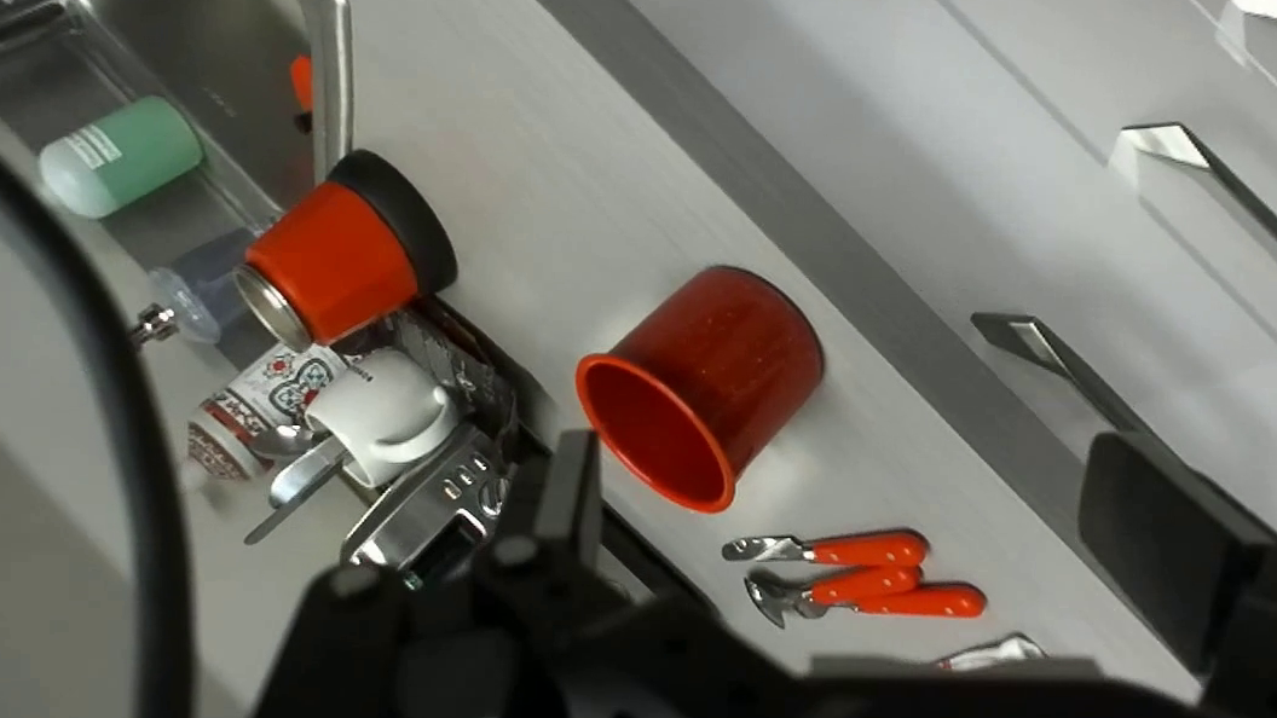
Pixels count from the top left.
Q: Does the red cup seen at column 716, row 371 surpass 0.2 m in width?
[1] Yes
[2] No
A: 2
Q: Which one is less deep in the scene, the red cup seen at column 716, row 371 or the handle seen at column 1062, row 365?
[1] the red cup
[2] the handle
A: 1
Q: Could you tell me how long the red cup seen at column 716, row 371 is in the real world?
[1] 0.234 m
[2] 0.057 m
[3] 0.115 m
A: 3
Q: Taking depth into account, what's the distance between the handle seen at column 1062, row 365 and the red cup seen at column 716, row 371?
[1] 0.182 m
[2] 0.379 m
A: 1
